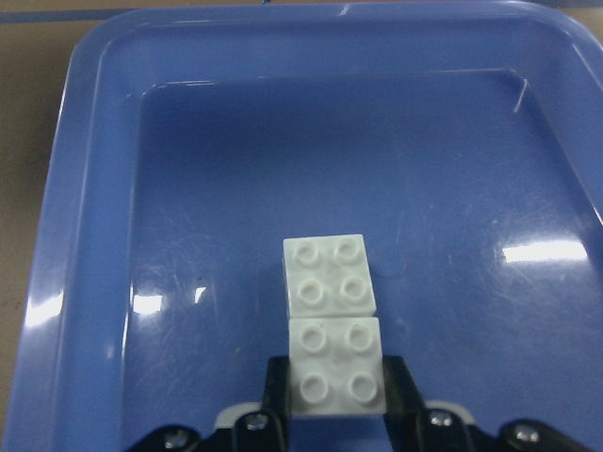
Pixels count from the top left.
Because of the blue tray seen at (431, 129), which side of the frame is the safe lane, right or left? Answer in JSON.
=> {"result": "left"}
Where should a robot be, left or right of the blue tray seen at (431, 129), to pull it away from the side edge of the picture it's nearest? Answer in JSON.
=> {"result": "left"}
